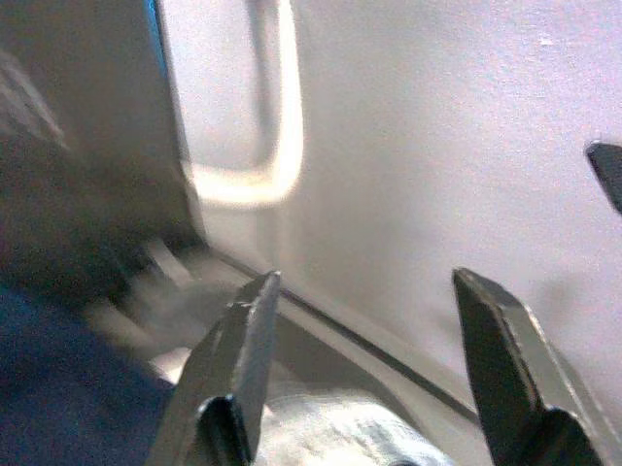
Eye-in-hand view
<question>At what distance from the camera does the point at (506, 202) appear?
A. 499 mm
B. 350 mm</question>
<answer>A. 499 mm</answer>
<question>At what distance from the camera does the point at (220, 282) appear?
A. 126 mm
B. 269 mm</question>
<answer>B. 269 mm</answer>
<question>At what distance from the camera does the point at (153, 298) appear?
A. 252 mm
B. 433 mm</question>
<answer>A. 252 mm</answer>
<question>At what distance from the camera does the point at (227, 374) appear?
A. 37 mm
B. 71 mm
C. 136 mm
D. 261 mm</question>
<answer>B. 71 mm</answer>
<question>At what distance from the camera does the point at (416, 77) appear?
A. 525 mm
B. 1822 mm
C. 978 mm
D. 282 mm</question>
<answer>A. 525 mm</answer>
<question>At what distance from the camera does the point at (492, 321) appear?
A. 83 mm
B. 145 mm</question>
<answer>A. 83 mm</answer>
